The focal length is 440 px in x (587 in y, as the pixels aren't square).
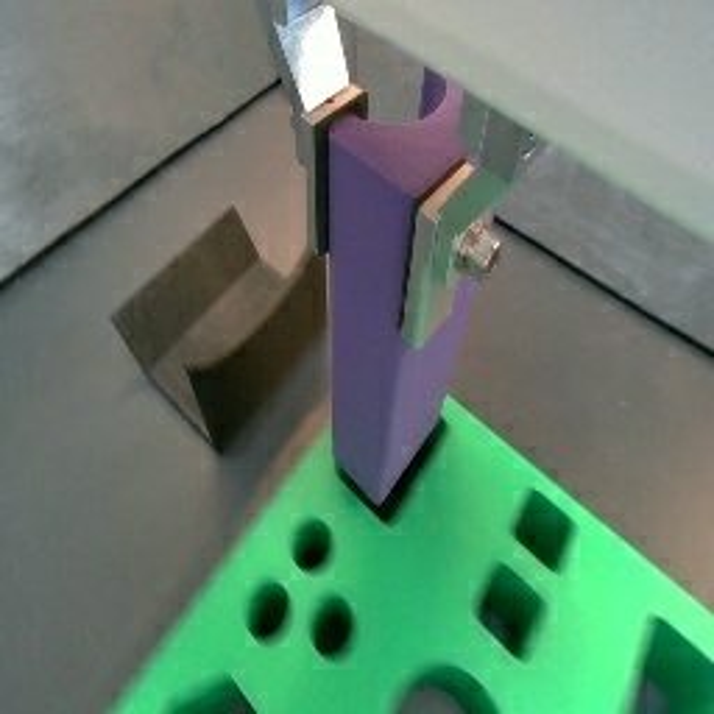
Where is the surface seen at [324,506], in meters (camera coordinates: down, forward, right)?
(0.059, 0.234, -0.013)

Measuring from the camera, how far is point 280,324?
0.302 m

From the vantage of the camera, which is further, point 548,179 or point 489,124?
point 548,179

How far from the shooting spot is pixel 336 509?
9.18 inches

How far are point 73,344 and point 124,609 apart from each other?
0.172 meters

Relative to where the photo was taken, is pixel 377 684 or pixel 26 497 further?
pixel 26 497

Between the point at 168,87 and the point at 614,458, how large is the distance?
477 millimetres

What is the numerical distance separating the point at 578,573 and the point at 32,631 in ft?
0.989

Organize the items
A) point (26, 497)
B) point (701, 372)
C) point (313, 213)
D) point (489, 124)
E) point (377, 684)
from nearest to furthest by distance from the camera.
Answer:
point (489, 124), point (313, 213), point (377, 684), point (26, 497), point (701, 372)

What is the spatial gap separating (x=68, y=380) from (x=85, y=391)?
0.058 feet

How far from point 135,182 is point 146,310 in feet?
0.566

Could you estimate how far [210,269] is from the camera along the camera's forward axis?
353mm

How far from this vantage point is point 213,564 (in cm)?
26.7

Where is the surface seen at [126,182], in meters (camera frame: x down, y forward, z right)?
(-0.133, 0.432, -0.221)

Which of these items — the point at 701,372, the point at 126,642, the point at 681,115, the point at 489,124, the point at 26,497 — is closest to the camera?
the point at 681,115

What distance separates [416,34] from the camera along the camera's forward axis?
0.078 metres

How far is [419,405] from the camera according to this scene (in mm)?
204

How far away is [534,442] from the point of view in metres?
0.309

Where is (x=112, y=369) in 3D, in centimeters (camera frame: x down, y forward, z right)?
(0.5, 33.3, -18.1)

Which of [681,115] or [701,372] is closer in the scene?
[681,115]

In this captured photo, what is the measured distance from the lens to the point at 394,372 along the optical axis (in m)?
0.159

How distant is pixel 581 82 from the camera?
0.063 metres

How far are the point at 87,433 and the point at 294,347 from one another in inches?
6.03
